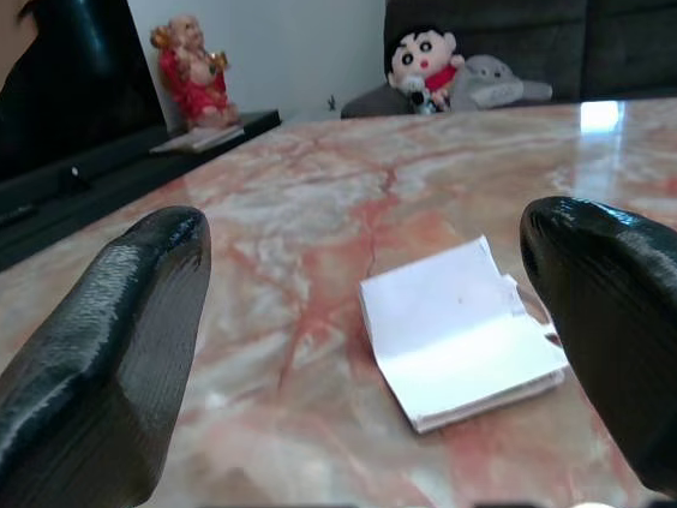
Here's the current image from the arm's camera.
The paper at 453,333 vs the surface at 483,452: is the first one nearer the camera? no
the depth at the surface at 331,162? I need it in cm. about 66.1 cm
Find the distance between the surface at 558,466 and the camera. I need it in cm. about 21.0 cm
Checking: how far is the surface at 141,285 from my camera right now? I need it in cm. about 6.5 cm
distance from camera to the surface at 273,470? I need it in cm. about 22.8 cm
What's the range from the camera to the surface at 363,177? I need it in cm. about 58.8 cm
